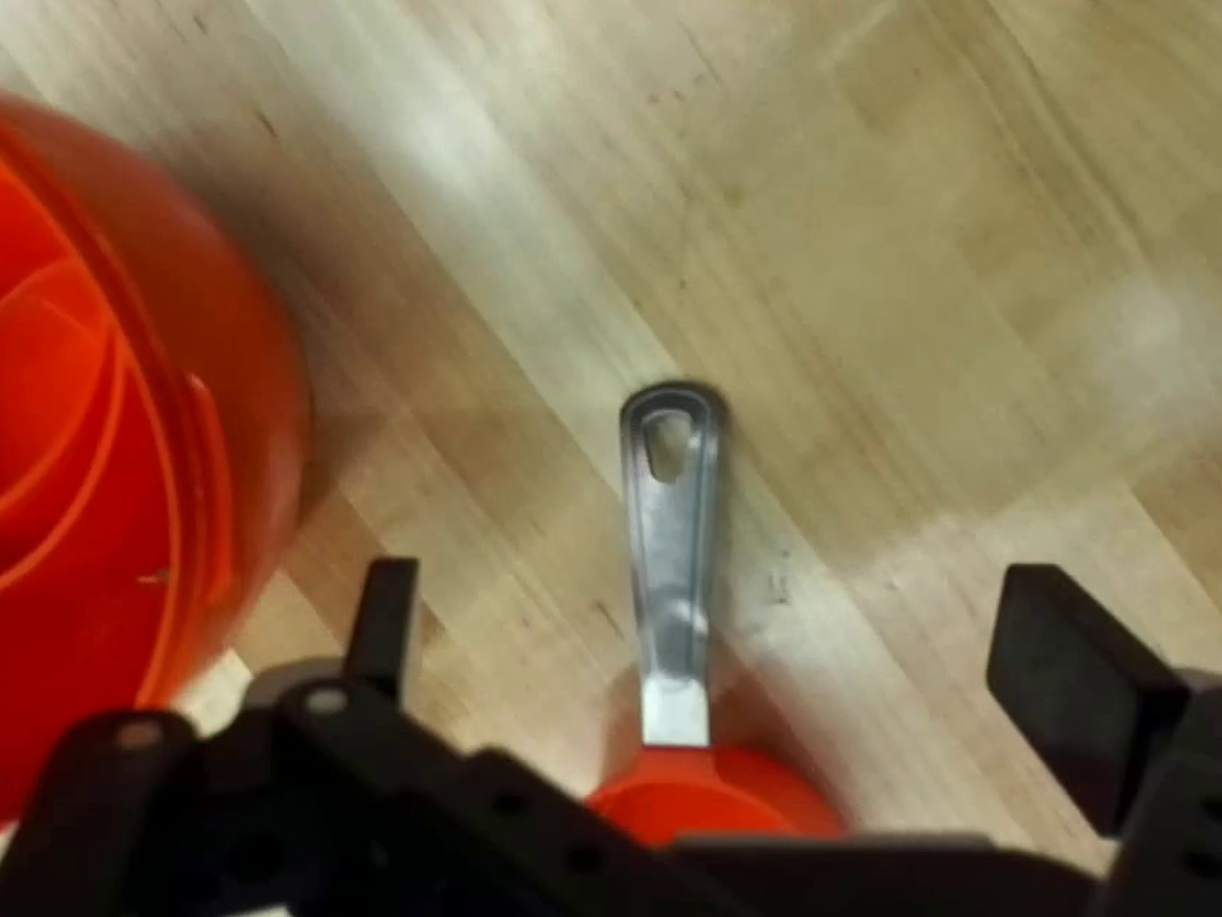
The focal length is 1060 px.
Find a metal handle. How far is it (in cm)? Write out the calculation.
Location: (670, 417)
Edge pixels: (672, 382), (672, 746)
Span in the image = 746 - 382 = 364 px
Actual span ≈ 7.1 cm
Distance from the camera = focal length * actual span / span in the image = 1060 * 7.1 / 364 = 20.7 cm
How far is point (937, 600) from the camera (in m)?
0.21
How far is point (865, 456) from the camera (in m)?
0.20
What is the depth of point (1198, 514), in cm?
18.9
